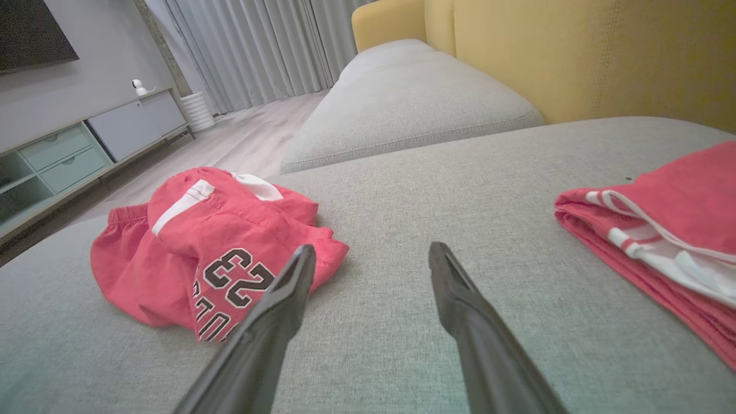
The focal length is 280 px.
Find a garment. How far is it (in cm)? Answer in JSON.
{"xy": [206, 246], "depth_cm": 18.6}
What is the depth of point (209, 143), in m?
2.456
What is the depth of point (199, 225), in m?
0.195
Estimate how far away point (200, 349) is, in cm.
18.2
